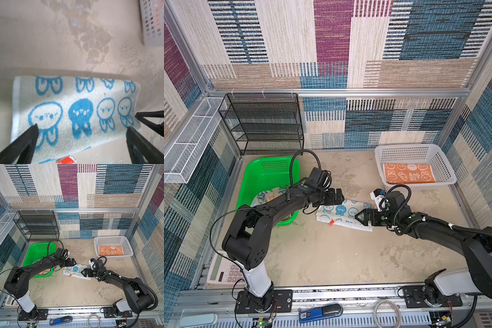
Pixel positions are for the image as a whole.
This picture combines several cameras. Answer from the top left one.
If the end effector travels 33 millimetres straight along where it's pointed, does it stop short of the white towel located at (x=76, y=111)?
Yes
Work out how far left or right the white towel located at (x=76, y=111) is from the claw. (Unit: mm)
9 left
